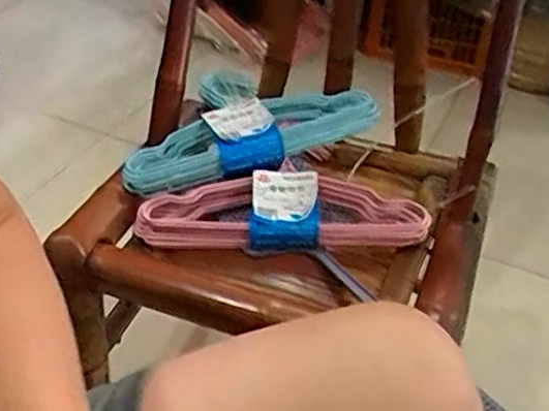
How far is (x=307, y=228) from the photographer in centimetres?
65.6

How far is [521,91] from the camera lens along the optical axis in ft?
5.09

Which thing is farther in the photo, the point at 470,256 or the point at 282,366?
the point at 470,256

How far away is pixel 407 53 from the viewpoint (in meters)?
0.75

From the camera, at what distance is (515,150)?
137.7 cm

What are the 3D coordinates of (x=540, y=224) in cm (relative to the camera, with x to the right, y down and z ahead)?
(46.0, 3.3, 114.9)

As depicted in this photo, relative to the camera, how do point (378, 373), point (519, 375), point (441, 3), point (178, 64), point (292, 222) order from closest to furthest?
point (378, 373), point (292, 222), point (178, 64), point (519, 375), point (441, 3)

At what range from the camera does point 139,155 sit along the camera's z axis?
70.4 cm

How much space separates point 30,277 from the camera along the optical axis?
37.3cm

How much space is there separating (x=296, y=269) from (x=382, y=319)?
0.22 m

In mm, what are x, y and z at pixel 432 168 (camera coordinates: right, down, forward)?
(181, -42, 761)

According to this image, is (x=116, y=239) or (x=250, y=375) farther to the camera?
(x=116, y=239)

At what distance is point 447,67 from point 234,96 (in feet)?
2.95

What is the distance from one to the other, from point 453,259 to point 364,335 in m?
0.27

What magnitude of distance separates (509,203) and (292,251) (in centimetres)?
65.8

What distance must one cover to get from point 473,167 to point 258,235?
244 millimetres

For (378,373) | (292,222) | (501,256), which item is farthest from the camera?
(501,256)

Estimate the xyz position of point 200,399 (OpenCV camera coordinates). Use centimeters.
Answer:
(-4.7, 12.3, 42.2)

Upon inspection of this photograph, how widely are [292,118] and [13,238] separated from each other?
46.3cm

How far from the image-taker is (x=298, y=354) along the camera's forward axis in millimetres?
432

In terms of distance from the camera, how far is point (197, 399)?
42.2cm

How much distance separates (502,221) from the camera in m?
1.16

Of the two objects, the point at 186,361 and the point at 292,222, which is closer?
the point at 186,361
